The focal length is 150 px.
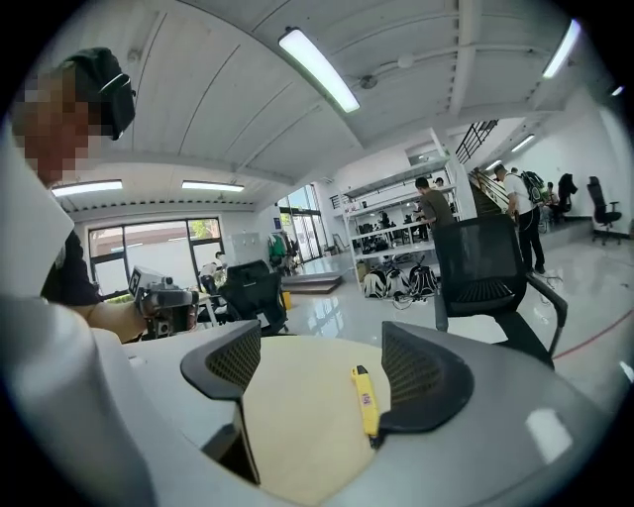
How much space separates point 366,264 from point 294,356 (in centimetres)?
233.1

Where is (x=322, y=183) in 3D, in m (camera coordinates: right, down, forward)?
(0.120, -2.335, 5.008)

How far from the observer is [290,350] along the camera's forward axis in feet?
1.368

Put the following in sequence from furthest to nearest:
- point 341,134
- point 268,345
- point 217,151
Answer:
point 341,134, point 217,151, point 268,345

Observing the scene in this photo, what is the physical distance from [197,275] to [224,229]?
4.830 feet

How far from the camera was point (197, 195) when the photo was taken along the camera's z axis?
9.337 feet

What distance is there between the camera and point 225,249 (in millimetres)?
3864

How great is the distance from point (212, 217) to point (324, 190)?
3.685 m

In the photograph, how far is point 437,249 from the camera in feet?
2.215

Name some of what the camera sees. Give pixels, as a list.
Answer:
- black office chair [490,267]
- utility knife [366,399]

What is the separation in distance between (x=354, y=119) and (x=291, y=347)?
9.442ft

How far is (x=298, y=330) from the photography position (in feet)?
6.036

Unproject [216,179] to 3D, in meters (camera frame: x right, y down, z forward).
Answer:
(-2.124, -1.459, 2.584)

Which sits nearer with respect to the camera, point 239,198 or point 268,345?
point 268,345

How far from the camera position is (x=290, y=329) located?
1.914 meters

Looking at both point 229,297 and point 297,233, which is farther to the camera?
point 297,233

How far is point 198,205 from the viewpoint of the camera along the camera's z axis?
3.208 metres

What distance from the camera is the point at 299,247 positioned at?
488.9 centimetres
